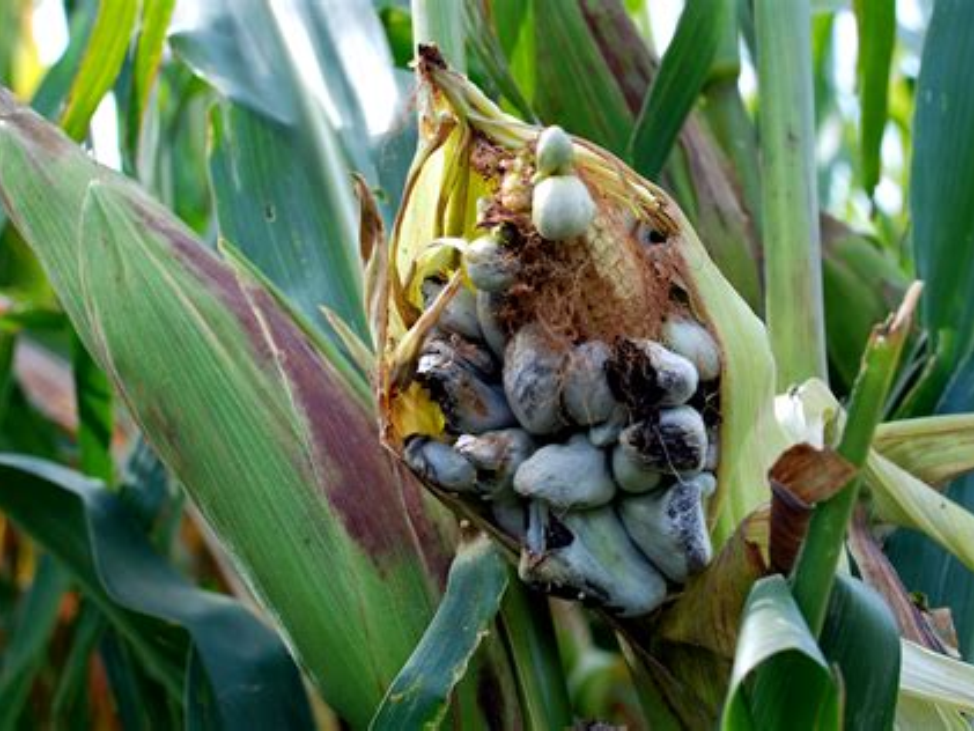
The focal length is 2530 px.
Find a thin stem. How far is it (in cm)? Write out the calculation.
Pixel: (854, 454)
Endpoints: (813, 630), (915, 283)
Size in pixels = sqrt((915 - 813)^2 + (630 - 283)^2) = 362 px
Physical size: about 10.2 cm
Distance from the camera = focal length * physical size / size in pixels = 2530 * 10.2 / 362 = 71.3 cm
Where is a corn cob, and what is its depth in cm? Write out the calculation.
Pixel: (567, 357)
Endpoints: (419, 56), (683, 579)
Size in pixels = sqrt((683 - 419)^2 + (579 - 56)^2) = 586 px
Physical size: about 17.2 cm
Distance from the camera = focal length * physical size / size in pixels = 2530 * 17.2 / 586 = 74.3 cm
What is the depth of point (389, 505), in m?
0.815
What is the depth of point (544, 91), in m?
1.056
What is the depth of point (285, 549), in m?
0.808
